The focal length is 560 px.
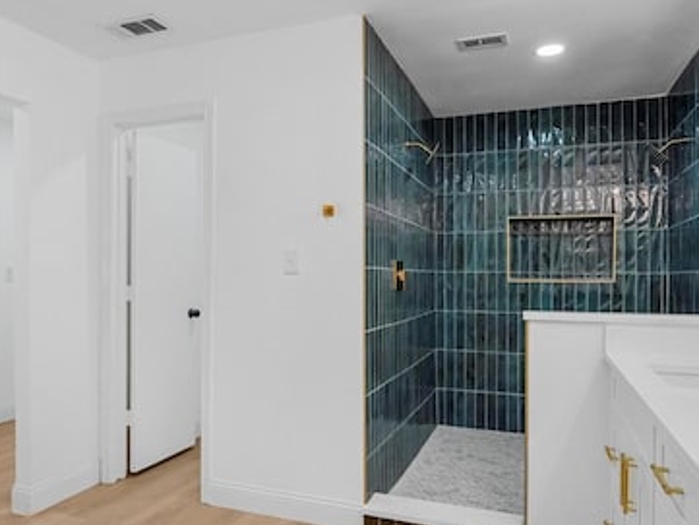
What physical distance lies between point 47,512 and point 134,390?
750 mm

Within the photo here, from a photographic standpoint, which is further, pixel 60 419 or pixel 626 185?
pixel 626 185

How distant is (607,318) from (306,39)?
6.11 feet

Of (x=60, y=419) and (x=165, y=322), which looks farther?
(x=165, y=322)

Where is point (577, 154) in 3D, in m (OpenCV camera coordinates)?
(1.65, -0.78, 4.14)

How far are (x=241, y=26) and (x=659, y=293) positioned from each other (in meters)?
3.24

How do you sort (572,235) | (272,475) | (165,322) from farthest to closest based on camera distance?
(572,235) → (165,322) → (272,475)

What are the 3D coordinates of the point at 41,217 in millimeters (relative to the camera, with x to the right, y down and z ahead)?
(-1592, -228, 2816)

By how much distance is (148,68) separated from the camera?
121 inches

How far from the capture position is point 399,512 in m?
2.55

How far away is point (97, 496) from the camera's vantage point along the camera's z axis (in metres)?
2.90

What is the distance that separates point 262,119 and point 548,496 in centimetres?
216

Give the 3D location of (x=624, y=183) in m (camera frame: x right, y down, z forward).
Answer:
(1.94, -0.56, 4.04)

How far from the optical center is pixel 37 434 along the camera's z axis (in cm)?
272

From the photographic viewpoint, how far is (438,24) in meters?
2.79

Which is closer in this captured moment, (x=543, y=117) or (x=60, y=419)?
(x=60, y=419)

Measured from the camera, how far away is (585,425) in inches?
88.1

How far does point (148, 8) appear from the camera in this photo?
258 cm

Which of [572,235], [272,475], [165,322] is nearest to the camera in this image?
[272,475]

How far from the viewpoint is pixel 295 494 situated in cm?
270

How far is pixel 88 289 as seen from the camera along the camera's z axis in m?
3.07

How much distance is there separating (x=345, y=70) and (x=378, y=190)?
0.60 metres

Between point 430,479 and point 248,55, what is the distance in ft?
8.36
